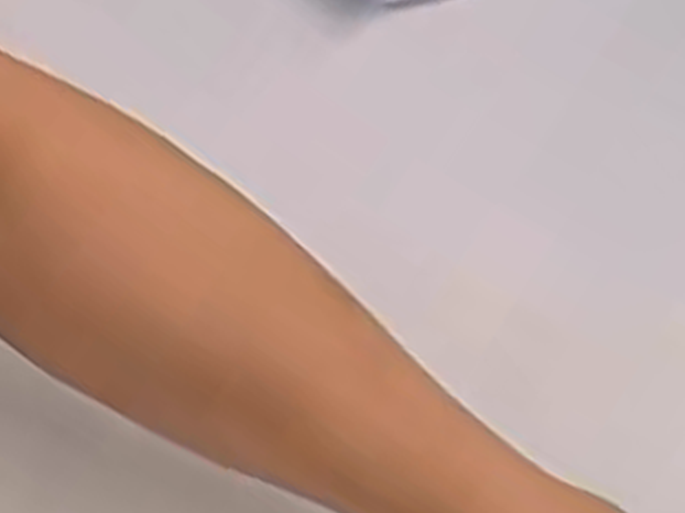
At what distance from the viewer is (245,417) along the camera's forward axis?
1.238 ft

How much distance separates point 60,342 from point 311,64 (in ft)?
0.96

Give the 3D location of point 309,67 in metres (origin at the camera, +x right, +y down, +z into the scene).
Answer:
(-0.017, -0.094, 0.633)

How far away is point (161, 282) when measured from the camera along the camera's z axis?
370mm

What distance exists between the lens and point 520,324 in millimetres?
667

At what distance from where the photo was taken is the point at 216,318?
0.37 m

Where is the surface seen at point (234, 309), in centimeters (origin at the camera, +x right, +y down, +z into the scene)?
(-3.2, 1.5, 37.4)

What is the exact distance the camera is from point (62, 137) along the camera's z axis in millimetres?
366

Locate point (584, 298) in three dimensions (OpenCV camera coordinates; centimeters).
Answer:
(11.7, 1.9, 65.2)

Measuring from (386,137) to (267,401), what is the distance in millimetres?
281

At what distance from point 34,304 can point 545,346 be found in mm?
354

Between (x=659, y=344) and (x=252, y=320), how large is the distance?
0.32 meters

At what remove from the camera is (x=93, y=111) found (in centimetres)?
38.1

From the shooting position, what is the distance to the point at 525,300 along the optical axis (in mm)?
660

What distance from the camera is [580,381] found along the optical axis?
0.67 m

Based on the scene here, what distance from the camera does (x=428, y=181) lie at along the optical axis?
0.64 m

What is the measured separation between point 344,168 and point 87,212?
0.958 feet

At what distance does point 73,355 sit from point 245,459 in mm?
60
